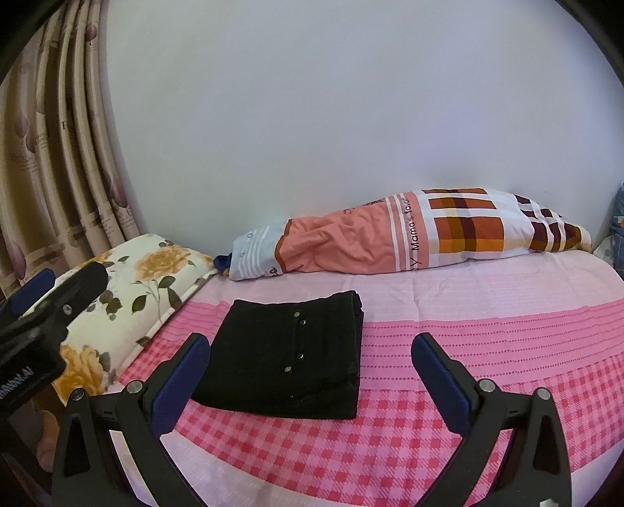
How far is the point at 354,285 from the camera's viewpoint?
50.1 cm

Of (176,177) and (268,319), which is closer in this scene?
(268,319)

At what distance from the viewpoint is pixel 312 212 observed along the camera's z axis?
2.212ft

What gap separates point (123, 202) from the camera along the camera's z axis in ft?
2.525

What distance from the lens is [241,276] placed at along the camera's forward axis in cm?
61.2

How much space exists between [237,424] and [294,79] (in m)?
0.737

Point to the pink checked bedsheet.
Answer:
(449, 351)

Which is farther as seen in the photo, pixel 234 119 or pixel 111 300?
pixel 234 119

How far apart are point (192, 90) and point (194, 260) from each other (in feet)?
1.802

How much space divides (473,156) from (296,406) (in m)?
0.660

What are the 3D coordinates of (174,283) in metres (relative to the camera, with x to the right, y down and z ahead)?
(-0.358, 0.049, 0.553)

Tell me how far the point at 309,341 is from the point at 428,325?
197 mm

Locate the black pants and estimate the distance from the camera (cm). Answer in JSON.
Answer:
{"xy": [289, 355], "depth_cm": 32.7}

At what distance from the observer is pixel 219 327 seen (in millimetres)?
446

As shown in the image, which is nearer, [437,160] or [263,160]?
[437,160]

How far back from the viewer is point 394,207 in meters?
0.514

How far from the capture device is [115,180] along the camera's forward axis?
71.6 cm

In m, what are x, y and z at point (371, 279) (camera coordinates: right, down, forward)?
(0.131, 0.033, 0.506)

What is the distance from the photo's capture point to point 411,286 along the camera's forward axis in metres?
0.452
